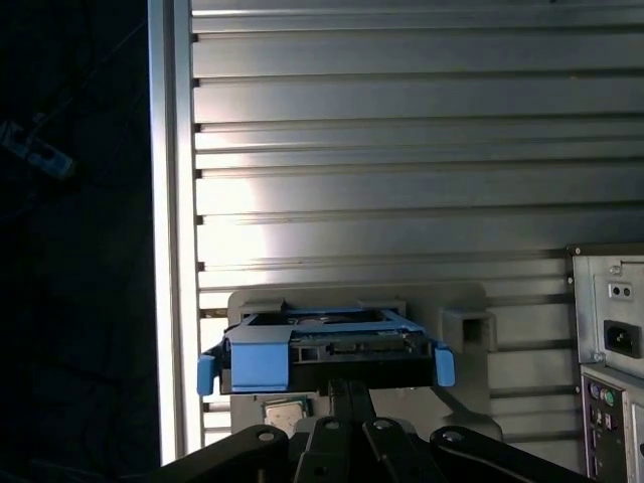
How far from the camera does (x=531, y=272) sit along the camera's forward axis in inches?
13.62

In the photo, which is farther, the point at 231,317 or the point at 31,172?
the point at 31,172

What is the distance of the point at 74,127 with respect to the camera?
1.15 metres

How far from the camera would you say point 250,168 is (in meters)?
0.34

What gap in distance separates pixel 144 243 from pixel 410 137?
1.00 meters

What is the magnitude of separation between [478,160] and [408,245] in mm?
97

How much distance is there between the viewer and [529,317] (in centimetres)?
34.5

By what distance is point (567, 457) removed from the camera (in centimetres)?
34.2

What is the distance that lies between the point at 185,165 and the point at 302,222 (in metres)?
0.11

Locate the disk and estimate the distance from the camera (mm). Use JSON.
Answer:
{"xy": [322, 352], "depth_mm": 185}

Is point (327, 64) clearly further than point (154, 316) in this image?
No

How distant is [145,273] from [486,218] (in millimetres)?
1037

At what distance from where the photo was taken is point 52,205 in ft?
3.72

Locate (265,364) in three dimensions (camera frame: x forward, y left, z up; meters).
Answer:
(0.180, 0.026, -0.053)

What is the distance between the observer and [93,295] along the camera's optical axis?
3.720 ft

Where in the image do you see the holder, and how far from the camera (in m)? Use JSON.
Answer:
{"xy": [457, 303], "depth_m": 0.339}

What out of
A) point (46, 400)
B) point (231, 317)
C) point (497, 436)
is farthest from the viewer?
point (46, 400)

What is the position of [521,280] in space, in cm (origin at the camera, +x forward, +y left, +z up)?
(34.5, -17.4, -2.9)

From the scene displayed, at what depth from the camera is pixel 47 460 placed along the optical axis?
112.7cm
